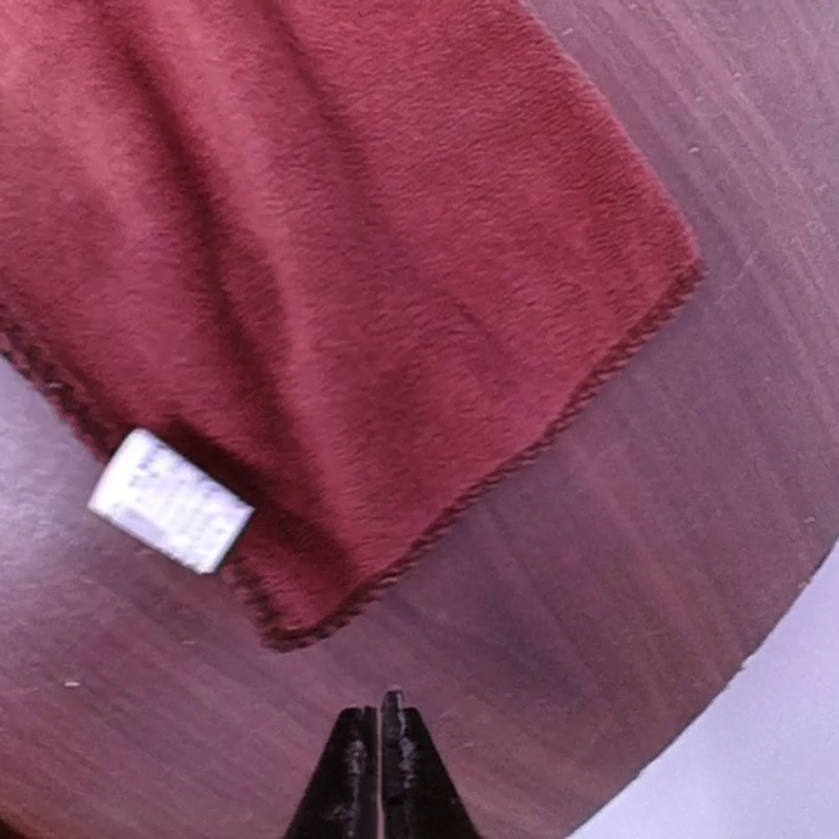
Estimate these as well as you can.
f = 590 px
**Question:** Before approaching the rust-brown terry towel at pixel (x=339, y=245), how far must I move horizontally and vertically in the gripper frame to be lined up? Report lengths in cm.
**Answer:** It's 0.8 cm to the left and 7.2 cm up.

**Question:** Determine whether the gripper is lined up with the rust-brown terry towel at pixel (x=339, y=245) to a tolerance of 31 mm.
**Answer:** no

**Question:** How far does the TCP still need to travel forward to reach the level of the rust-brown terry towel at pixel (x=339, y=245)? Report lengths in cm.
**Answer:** 5.6 cm or so.

